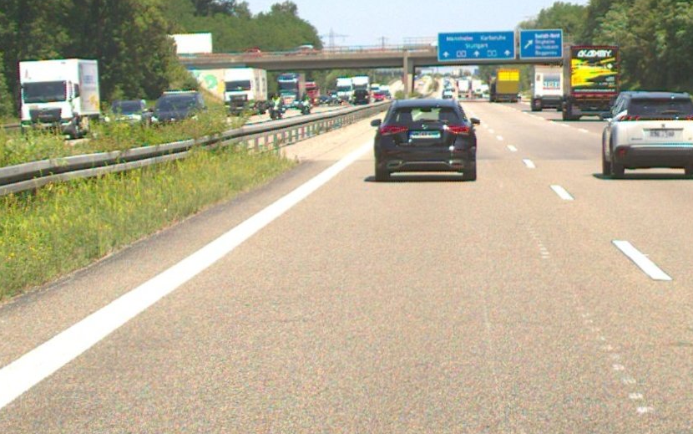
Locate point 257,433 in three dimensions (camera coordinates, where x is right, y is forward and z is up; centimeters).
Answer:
(-39, 1273, -95)

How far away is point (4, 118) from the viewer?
33674 millimetres

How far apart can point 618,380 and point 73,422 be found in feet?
11.0

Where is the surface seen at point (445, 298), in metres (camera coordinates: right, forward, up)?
(0.73, 21.01, -0.59)

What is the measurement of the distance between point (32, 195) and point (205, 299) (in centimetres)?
1166

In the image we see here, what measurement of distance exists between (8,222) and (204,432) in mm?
13438

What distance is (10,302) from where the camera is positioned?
805 inches

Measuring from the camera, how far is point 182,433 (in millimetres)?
12766

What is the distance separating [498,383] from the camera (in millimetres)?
14920

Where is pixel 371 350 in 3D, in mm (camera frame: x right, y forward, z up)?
(144, 16736, -776)

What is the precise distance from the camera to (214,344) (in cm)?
1738

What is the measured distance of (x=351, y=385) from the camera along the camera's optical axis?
14.9 m

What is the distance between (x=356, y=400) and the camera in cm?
1416

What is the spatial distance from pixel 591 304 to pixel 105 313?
3.44 m

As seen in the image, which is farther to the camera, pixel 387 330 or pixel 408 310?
pixel 408 310

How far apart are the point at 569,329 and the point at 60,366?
3793 mm

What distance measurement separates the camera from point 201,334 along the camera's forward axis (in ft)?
58.8

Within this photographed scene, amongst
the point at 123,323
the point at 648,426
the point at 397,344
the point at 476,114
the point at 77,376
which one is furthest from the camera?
the point at 476,114

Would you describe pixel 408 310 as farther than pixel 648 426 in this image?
Yes

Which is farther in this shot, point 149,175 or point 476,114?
point 476,114

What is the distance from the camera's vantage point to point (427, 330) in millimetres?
18289

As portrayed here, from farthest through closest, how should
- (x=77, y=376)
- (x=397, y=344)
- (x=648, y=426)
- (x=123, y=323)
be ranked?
1. (x=123, y=323)
2. (x=397, y=344)
3. (x=77, y=376)
4. (x=648, y=426)

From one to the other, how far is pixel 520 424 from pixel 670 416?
0.80m
